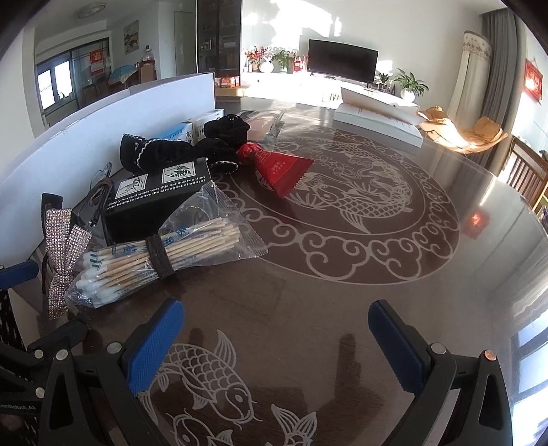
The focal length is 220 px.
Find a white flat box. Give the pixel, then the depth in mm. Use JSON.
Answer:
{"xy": [376, 117], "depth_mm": 420}

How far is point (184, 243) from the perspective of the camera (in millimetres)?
132

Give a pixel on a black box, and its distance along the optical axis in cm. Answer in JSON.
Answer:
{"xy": [157, 199], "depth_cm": 15.3}

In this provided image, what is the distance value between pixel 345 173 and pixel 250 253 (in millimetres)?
173

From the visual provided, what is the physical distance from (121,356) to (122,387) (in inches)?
0.70

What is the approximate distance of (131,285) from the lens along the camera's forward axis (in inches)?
4.58

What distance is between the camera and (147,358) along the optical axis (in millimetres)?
63

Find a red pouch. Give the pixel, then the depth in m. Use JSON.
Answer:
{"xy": [281, 167], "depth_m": 0.198}

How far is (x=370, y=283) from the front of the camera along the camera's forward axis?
14.4 cm

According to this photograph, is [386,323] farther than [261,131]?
No

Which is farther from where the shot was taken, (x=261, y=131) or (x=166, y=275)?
(x=261, y=131)

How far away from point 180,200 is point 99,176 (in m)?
0.12

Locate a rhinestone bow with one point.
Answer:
(59, 256)

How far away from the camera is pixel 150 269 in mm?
122

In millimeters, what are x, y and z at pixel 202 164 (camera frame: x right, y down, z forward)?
(-65, -55, 190)

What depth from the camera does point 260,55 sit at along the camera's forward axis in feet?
8.20

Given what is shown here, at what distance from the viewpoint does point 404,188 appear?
0.803 ft

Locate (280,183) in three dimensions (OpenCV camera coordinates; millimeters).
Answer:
(5, -35, 192)

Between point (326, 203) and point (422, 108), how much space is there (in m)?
2.94

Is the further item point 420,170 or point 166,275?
point 420,170

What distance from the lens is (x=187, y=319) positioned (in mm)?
121
